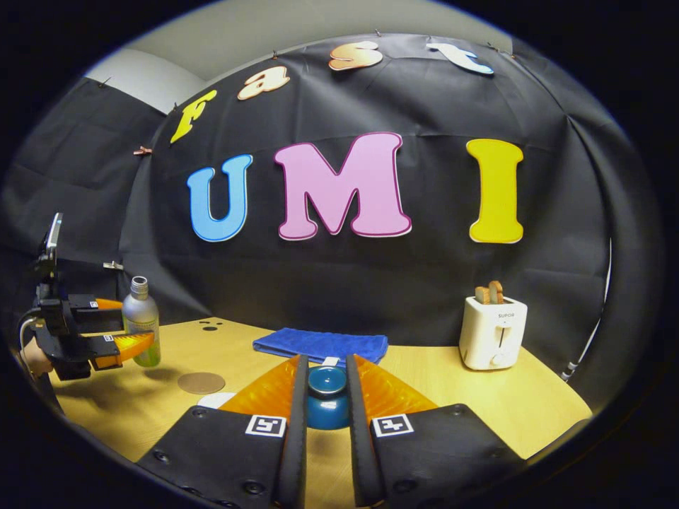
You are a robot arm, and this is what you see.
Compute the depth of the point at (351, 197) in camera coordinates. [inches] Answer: 23.2in
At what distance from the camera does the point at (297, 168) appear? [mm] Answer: 635mm
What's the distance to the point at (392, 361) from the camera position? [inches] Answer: 19.5in
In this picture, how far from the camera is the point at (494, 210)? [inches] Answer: 18.0in
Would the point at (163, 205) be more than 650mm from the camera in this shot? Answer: yes
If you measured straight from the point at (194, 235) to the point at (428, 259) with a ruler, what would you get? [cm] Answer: 85.8cm
